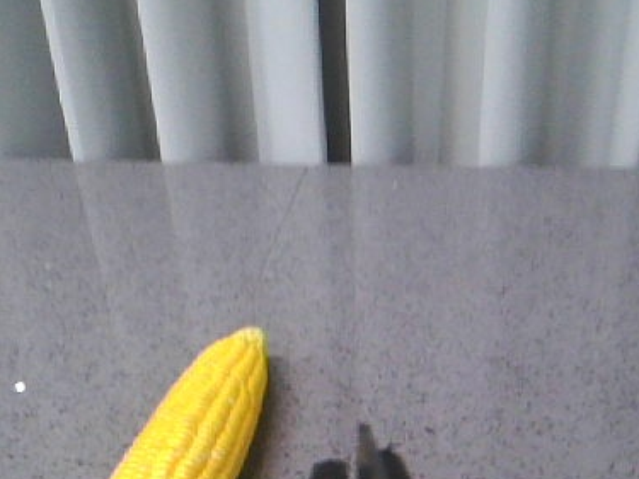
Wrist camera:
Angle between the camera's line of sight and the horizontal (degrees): 27 degrees
